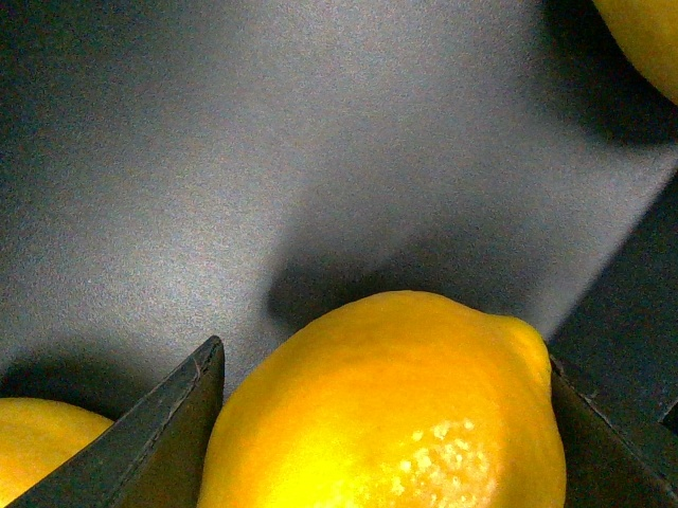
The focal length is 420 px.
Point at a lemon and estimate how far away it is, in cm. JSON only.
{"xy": [391, 393], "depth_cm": 6.5}
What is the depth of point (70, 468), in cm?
6.1
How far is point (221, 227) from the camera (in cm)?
11.0
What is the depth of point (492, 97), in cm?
9.8
